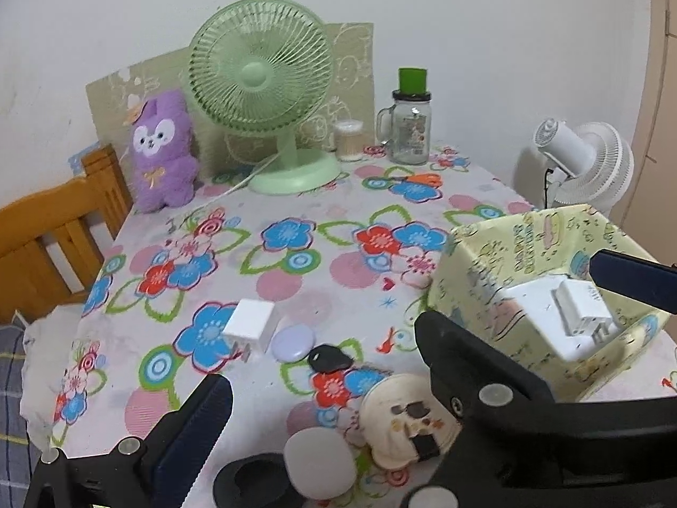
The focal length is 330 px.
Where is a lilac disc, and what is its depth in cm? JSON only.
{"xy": [293, 342], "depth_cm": 28.9}
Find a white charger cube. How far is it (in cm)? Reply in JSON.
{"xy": [250, 324], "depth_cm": 28.3}
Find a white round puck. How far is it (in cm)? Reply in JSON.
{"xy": [316, 462], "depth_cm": 19.8}
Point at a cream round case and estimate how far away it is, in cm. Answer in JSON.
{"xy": [404, 418], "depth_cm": 23.0}
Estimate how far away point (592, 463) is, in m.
0.042
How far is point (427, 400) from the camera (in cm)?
24.1
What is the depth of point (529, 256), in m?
0.301
